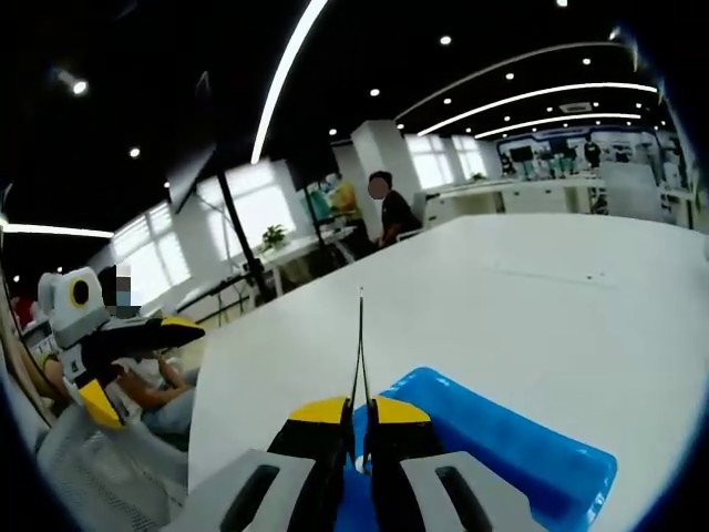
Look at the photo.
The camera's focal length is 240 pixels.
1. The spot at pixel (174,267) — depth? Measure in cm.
315.8 cm
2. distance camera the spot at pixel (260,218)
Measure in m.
3.818 m
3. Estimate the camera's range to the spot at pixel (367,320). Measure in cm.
38.5 cm
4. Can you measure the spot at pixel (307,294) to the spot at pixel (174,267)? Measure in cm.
397.8 cm
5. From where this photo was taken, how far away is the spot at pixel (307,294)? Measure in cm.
63.2 cm
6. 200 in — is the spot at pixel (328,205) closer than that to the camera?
Yep
